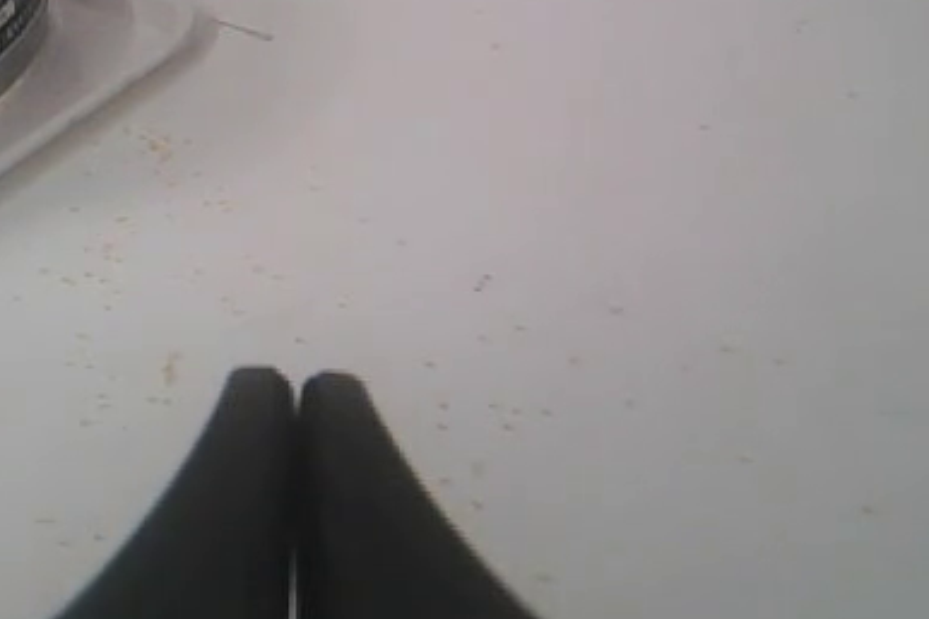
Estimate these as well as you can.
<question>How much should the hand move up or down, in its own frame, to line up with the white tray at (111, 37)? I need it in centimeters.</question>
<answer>Go 5.8 centimeters down.</answer>
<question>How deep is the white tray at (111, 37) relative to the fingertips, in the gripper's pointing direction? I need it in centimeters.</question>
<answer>Around 38.7 centimeters forward.</answer>
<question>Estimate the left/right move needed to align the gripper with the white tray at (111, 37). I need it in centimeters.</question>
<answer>Close to 7.3 centimeters left.</answer>
